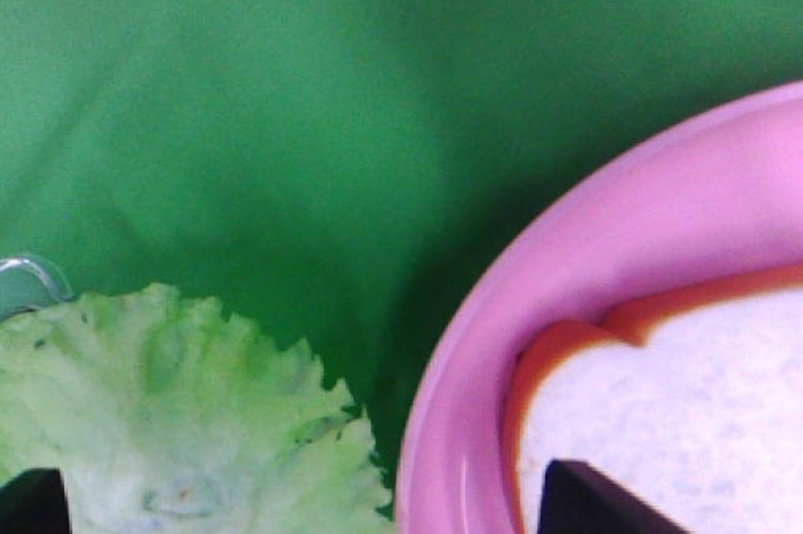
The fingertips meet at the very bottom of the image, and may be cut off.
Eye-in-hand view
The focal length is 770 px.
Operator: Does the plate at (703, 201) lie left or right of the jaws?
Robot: Right
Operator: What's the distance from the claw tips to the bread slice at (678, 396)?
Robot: 10.2 cm
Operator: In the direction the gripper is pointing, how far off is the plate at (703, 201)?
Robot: 7.6 cm
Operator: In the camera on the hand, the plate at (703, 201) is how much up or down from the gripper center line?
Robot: Up 3.3 cm
